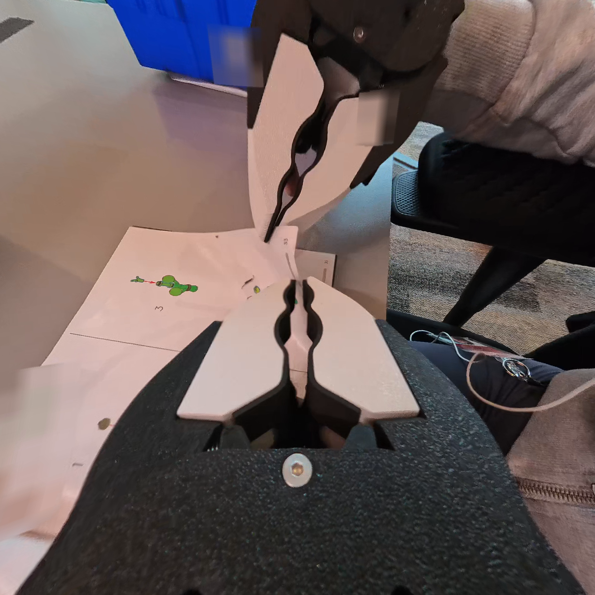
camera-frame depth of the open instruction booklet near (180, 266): 195 millimeters
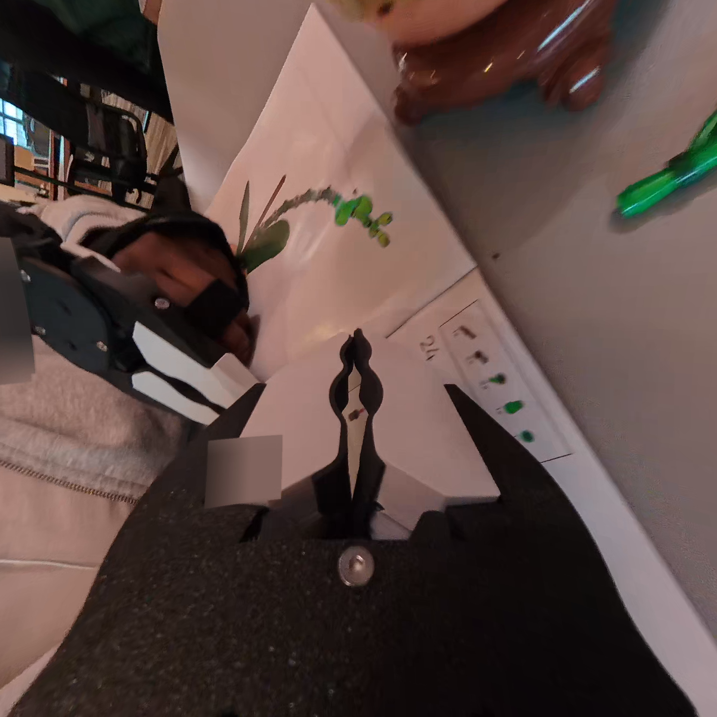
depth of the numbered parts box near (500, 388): 102 millimeters
